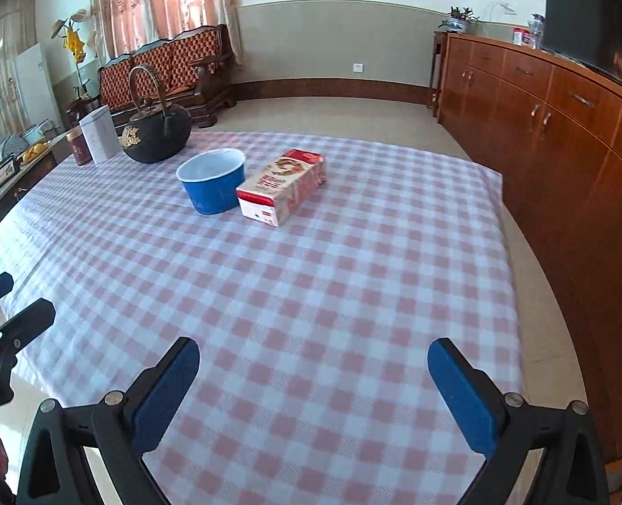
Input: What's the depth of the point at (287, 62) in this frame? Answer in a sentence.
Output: In this image, the depth of the point at (287, 62) is roughly 206cm.
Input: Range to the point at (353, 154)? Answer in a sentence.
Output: From the lens, the point at (353, 154) is about 40cm away.
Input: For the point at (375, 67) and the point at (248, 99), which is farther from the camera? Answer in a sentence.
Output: Given the point at (375, 67) and the point at (248, 99), the farther one from the lens is the point at (248, 99).
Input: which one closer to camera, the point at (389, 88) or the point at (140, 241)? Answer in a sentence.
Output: Between the point at (140, 241) and the point at (389, 88), the nearer to the camera turns out to be the point at (140, 241).
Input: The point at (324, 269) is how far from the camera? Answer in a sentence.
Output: The point at (324, 269) has a depth from the camera of 24cm.
